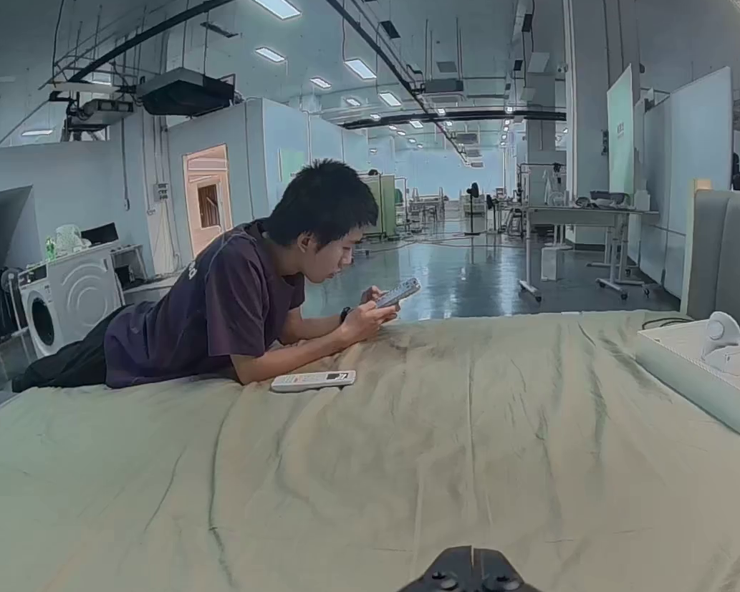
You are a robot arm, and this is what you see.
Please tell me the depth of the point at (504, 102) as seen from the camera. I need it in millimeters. 6392 millimeters
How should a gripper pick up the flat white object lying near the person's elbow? Gently, by its long sides
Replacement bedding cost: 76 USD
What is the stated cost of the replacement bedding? 76 USD
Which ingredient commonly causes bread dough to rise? Yeast
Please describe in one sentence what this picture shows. A dark-haired person in a dark T-shirt lies on a cloth-covered bed looking at a handheld device, with a large, bright workshop-like room in the background.
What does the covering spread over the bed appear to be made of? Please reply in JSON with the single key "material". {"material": "fabric"}
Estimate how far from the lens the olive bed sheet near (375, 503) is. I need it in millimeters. 398 millimeters
